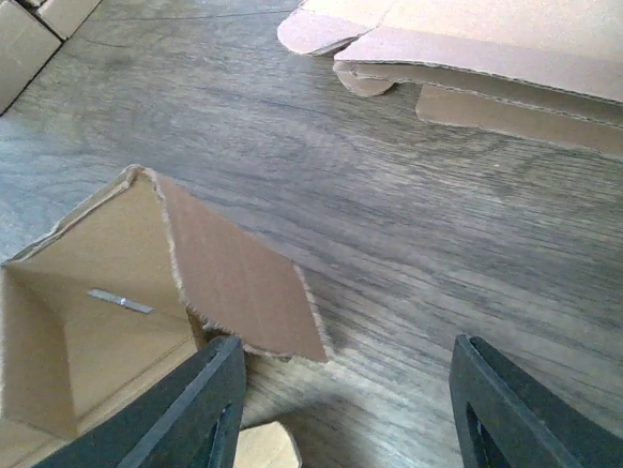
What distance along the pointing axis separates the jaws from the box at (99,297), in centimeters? Looks like 5.3 cm.
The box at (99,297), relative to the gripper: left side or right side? The answer is left.
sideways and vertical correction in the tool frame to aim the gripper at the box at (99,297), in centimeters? Shift 9.2 cm to the left and 2.3 cm down.
